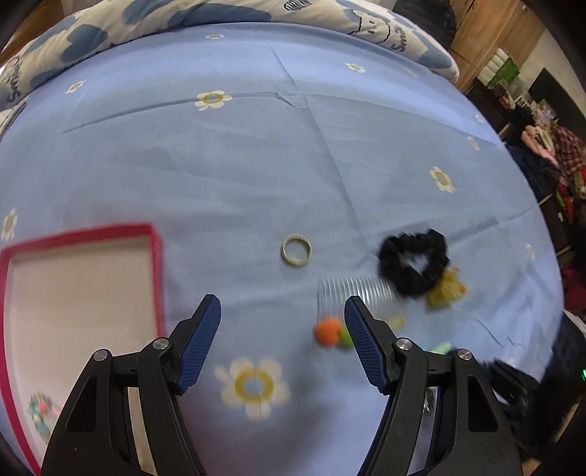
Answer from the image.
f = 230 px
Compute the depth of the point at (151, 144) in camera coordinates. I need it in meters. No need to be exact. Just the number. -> 0.19
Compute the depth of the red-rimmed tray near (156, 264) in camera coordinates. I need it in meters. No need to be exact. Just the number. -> 0.13
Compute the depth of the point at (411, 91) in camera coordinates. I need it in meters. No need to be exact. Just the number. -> 0.39
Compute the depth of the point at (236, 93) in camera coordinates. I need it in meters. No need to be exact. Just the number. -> 0.25
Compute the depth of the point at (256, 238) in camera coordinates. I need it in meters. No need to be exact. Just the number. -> 0.18
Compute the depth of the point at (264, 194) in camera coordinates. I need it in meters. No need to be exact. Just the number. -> 0.19
